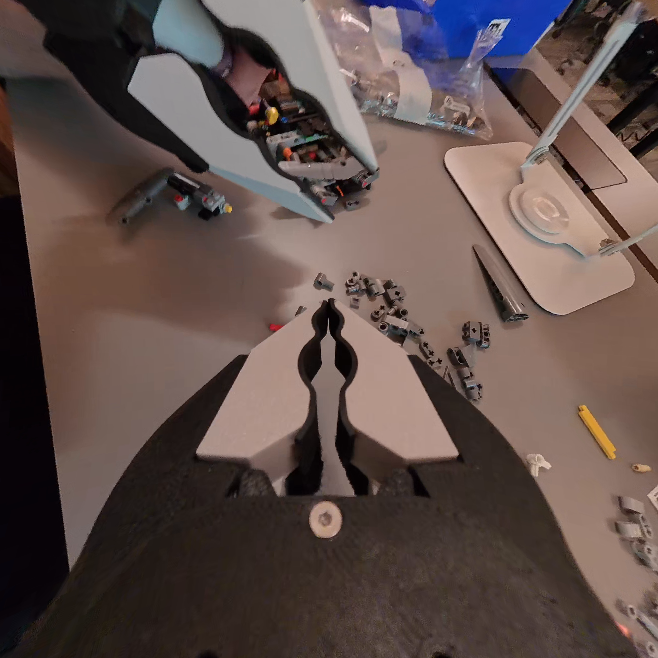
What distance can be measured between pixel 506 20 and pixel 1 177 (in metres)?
0.831

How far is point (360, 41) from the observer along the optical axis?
0.357m

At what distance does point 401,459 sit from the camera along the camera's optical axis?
0.064 m

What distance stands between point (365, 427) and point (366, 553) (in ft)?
0.092

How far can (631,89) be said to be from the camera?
263.2 cm

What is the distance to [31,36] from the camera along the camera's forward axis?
0.204 meters

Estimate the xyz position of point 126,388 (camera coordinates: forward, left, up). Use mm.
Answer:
(171, 125, -37)

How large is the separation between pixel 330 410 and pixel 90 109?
327mm

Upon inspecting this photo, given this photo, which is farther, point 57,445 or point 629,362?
point 629,362

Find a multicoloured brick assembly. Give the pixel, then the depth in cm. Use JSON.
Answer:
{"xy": [302, 142], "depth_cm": 24.8}

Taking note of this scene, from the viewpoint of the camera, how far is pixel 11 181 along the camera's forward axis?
475 mm

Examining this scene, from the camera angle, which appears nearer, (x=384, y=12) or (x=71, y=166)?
(x=71, y=166)

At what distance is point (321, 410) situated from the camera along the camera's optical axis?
19.2 cm

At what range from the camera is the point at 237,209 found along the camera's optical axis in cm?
23.6

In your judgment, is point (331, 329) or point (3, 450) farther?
point (3, 450)

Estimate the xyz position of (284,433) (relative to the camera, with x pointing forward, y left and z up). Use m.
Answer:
(0.069, 0.011, -0.026)

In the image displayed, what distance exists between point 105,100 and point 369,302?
0.189m

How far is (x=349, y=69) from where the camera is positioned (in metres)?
0.323
